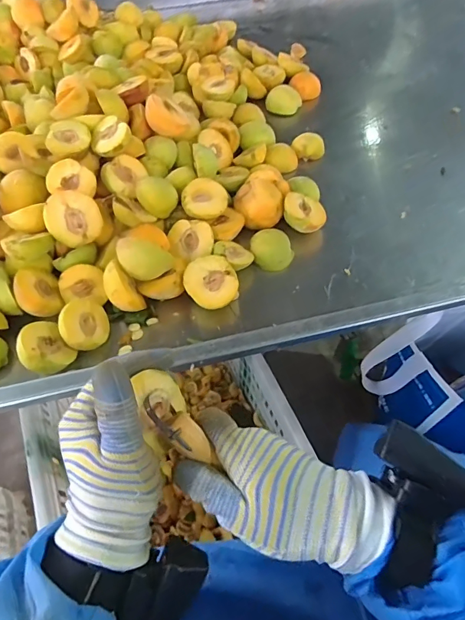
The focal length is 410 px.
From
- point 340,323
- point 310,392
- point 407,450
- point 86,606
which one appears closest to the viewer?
point 86,606

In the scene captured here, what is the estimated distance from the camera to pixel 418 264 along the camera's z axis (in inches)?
22.20

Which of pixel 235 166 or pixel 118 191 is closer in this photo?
pixel 118 191

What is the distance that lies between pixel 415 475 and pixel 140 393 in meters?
0.194

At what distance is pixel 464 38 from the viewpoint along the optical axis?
89.0 cm

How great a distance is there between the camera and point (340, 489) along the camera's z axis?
280 millimetres

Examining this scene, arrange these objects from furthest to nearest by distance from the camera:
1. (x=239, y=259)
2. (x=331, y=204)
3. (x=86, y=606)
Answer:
(x=331, y=204)
(x=239, y=259)
(x=86, y=606)

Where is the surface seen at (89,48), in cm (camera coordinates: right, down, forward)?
(-27.6, -50.4, 79.7)

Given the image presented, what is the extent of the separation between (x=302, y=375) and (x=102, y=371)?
2.425ft

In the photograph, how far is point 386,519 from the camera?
0.270 m

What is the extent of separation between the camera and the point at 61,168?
0.540m

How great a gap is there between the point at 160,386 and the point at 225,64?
0.704 m

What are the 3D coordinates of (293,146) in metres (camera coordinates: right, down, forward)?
(0.100, -0.268, 0.679)

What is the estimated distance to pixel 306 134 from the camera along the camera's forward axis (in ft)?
2.229

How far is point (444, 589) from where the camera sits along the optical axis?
0.247 metres

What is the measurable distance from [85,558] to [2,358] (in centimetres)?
31.0

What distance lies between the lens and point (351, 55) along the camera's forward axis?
34.79 inches

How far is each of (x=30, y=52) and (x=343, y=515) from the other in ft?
3.024

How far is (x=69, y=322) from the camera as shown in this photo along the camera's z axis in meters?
0.470

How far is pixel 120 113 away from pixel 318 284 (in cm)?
39.0

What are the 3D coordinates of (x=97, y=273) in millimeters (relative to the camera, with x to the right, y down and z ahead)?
(-173, -47, 526)

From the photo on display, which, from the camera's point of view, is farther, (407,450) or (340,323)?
(340,323)

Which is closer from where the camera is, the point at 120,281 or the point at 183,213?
the point at 120,281
